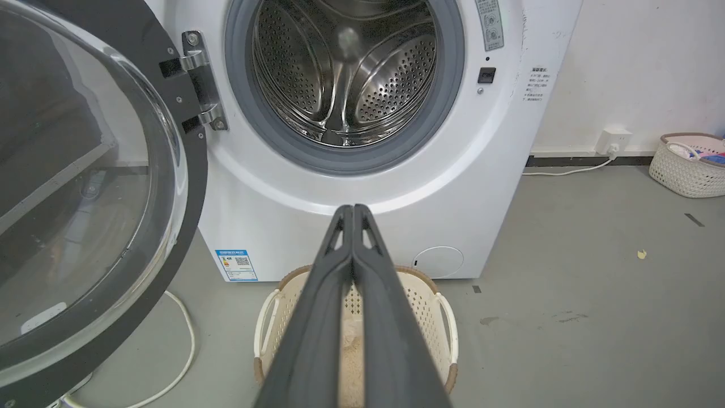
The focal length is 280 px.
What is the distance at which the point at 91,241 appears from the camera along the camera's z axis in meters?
0.29

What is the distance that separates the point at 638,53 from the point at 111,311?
1385 millimetres

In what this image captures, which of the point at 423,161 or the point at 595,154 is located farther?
the point at 595,154

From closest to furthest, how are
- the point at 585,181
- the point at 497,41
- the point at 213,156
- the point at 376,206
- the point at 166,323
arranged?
the point at 497,41 → the point at 213,156 → the point at 376,206 → the point at 166,323 → the point at 585,181

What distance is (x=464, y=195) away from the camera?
495 millimetres

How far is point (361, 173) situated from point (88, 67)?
0.36 m

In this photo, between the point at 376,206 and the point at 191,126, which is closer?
the point at 191,126

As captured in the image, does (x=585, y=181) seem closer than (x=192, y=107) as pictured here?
No

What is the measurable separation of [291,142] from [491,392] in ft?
1.87

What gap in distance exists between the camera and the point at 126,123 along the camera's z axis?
28.5cm

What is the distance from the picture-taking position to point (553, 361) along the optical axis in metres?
0.52

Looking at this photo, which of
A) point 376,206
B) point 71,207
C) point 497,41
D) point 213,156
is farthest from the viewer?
point 376,206

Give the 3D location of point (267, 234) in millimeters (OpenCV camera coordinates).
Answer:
(-181, 74, 554)

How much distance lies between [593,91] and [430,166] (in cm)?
84.8

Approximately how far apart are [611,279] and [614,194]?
43.1cm

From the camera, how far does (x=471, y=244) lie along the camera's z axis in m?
0.57

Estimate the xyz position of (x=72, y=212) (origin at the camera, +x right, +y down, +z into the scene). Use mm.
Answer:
(-290, 15, 270)

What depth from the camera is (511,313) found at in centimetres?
60.6

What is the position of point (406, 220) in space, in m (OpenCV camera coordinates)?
(0.092, 0.044, 0.530)

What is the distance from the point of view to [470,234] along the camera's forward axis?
0.56 meters

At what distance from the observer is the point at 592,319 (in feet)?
1.92

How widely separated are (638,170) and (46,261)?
162.0 centimetres

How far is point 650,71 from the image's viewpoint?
853 mm
